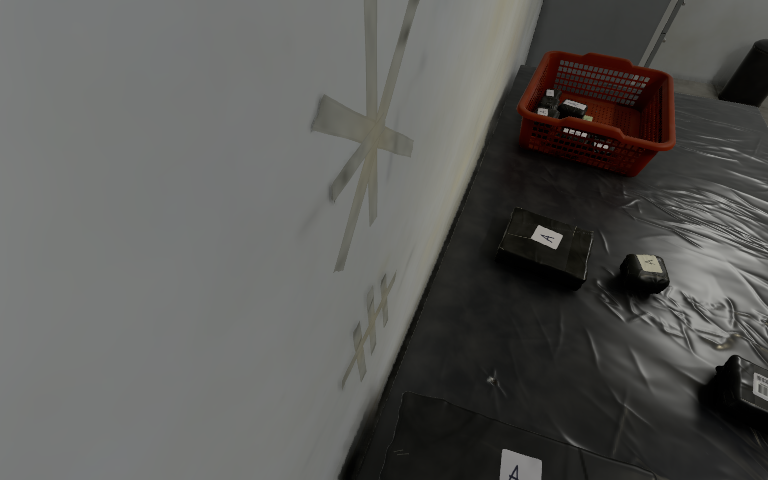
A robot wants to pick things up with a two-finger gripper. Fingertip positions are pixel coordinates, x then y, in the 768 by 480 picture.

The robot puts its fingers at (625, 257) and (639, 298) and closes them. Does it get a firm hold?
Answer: Yes

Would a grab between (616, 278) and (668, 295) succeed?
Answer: Yes

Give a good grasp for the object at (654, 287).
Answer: [[617, 259], [650, 298]]

